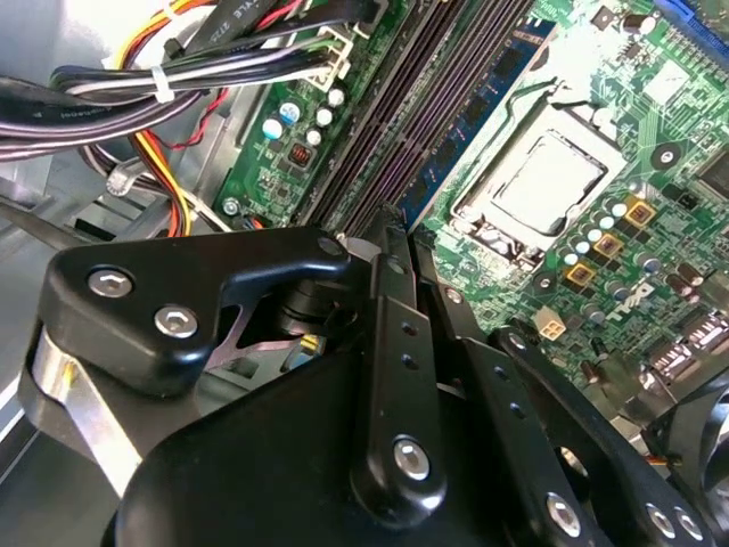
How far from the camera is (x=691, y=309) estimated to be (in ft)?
0.744

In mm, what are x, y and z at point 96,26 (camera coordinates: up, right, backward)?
(99, -108, -181)

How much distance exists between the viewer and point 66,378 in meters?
0.072

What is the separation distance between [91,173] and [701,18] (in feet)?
0.721

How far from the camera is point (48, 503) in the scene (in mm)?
171

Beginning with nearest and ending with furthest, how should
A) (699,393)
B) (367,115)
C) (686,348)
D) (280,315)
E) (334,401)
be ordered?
(334,401)
(280,315)
(367,115)
(699,393)
(686,348)

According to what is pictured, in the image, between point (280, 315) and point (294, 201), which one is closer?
point (280, 315)

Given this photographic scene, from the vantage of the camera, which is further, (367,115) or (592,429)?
(367,115)

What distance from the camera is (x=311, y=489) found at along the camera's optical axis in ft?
0.198

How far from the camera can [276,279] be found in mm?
96

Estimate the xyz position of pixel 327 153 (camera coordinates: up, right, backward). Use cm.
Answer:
(4.7, -1.4, -18.2)

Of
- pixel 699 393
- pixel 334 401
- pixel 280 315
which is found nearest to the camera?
pixel 334 401

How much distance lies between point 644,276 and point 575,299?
0.108ft

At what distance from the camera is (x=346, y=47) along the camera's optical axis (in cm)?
14.8

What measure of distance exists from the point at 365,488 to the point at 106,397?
0.040m

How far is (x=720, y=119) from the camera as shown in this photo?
17.9 centimetres

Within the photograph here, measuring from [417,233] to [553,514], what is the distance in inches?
4.18

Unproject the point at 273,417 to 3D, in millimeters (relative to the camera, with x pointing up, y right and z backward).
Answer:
(-22, -13, -68)

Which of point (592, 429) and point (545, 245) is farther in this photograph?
point (545, 245)

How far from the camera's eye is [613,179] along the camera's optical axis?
19.1cm

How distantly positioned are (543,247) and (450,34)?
0.326 ft

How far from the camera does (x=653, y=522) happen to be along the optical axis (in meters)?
0.075

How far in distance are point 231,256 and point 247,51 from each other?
0.062m
